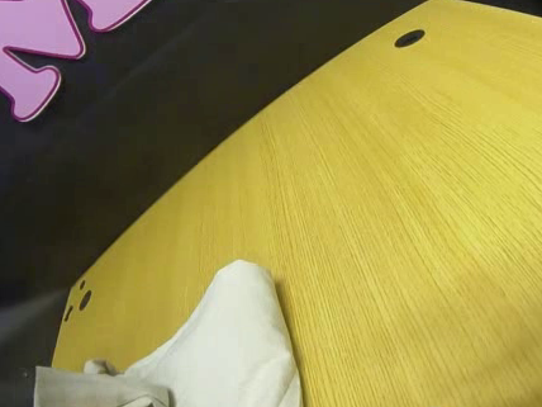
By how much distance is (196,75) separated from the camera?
0.696 meters

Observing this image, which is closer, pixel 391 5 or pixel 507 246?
pixel 507 246

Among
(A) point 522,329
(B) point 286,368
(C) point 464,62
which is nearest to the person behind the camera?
(A) point 522,329

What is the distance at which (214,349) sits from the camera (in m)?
0.339

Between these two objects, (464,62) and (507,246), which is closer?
(507,246)

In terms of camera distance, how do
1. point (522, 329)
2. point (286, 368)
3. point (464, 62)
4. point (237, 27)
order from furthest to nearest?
1. point (237, 27)
2. point (464, 62)
3. point (286, 368)
4. point (522, 329)

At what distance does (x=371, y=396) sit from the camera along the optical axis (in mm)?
237

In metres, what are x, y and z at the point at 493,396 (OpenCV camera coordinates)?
(0.122, 0.123, 0.179)

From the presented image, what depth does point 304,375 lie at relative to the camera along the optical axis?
292 mm

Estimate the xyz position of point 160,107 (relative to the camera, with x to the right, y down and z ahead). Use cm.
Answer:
(-20.8, -20.2, 71.3)

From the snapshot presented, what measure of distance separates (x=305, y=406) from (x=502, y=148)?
0.947ft

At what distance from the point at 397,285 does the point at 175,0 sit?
0.619 meters

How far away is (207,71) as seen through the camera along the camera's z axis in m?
0.698

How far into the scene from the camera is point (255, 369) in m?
0.301

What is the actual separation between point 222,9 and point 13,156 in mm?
487

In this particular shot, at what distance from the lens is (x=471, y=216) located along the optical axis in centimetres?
28.0

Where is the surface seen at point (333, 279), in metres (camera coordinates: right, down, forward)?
(0.054, 0.074, 0.341)

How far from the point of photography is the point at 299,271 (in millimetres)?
382

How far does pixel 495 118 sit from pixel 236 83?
0.507 metres

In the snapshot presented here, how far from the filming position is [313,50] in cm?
71.2

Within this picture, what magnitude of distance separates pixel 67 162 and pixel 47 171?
1.89 inches

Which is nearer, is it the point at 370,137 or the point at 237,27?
the point at 370,137

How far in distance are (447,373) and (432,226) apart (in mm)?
136
